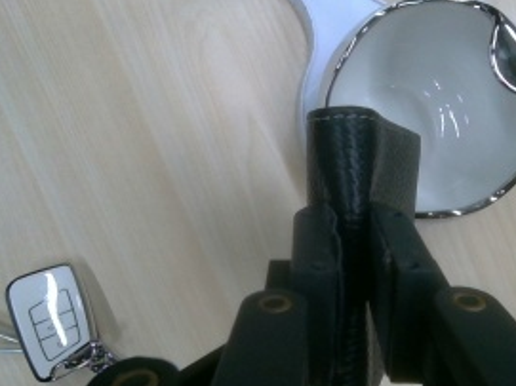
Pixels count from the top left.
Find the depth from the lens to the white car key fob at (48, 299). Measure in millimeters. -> Approx. 252 millimeters
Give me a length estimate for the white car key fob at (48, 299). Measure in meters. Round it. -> Approx. 0.06 meters
